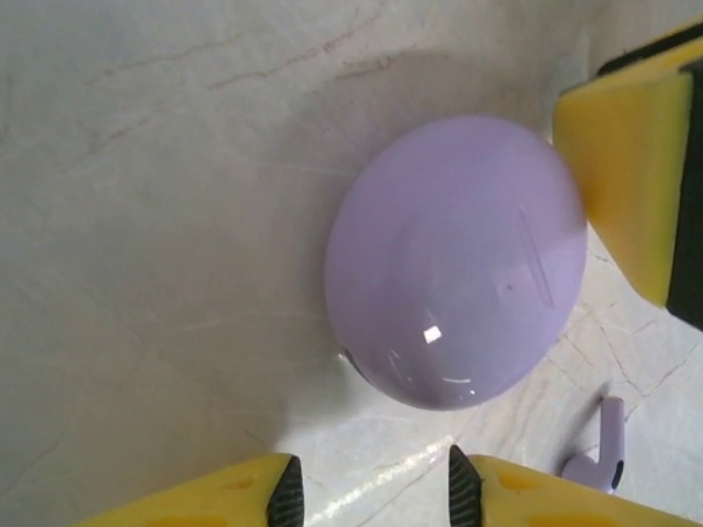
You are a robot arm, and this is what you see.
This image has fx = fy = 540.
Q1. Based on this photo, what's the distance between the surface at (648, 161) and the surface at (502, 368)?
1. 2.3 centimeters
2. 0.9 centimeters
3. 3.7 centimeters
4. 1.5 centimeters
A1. 3. 3.7 centimeters

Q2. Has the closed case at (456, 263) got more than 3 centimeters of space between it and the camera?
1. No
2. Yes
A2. 2. Yes

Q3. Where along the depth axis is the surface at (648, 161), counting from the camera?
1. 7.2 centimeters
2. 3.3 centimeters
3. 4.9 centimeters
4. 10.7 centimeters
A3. 1. 7.2 centimeters

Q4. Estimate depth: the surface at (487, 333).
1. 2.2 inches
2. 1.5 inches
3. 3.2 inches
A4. 3. 3.2 inches

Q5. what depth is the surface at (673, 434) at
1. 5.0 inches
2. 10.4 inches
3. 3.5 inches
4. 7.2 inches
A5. 4. 7.2 inches

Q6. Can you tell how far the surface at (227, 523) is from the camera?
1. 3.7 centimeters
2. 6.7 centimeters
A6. 2. 6.7 centimeters

